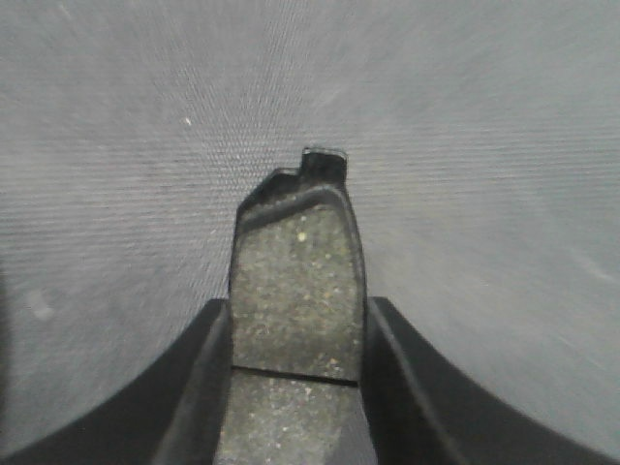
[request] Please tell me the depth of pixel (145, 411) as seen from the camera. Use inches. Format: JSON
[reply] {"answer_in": 2.8}
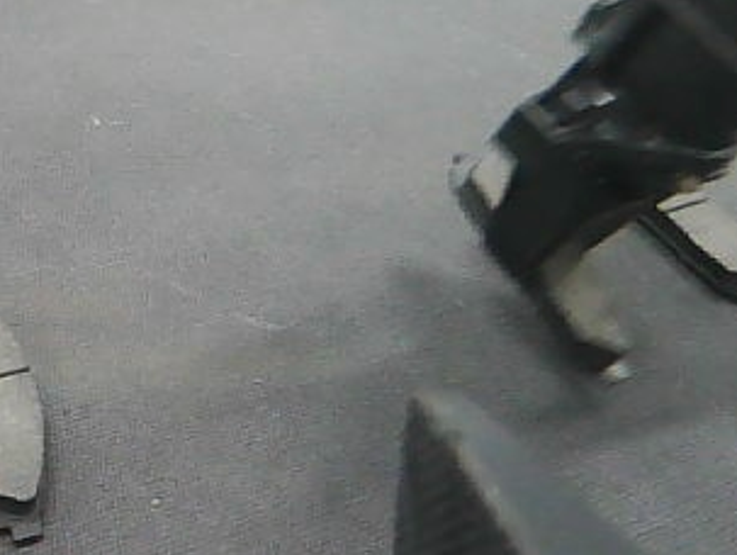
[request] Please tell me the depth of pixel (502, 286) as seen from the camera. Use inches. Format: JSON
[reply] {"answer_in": 21.5}
